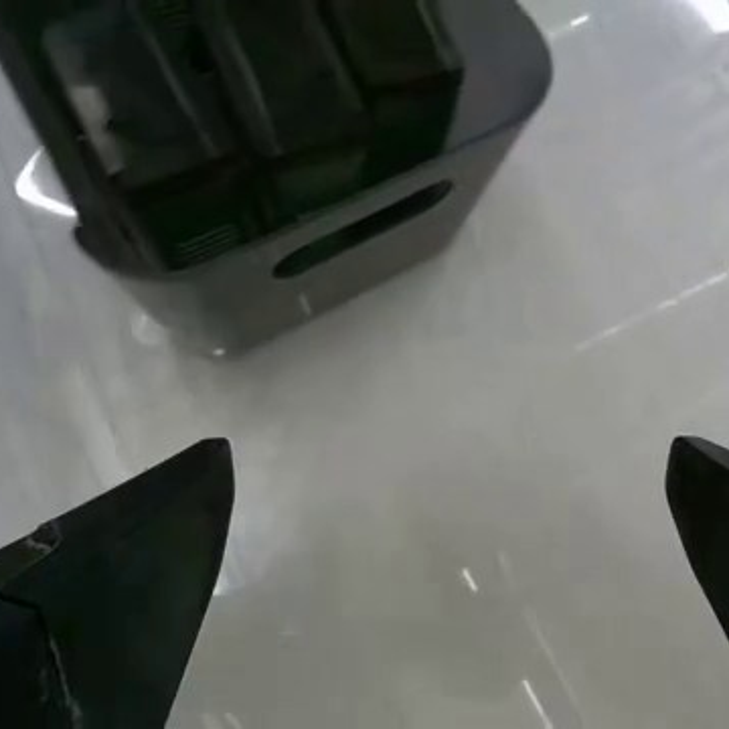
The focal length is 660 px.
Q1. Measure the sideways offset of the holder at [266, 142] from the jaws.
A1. Approximately 4.5 centimetres to the left.

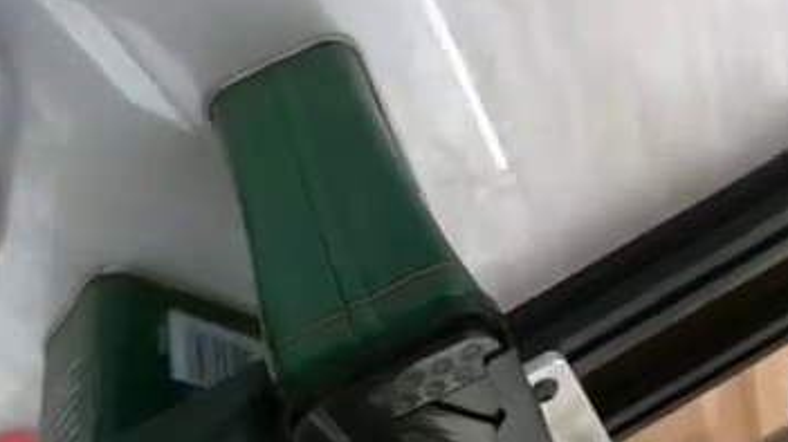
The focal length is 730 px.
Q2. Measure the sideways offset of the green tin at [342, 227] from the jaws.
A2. Approximately 3.2 centimetres to the left.

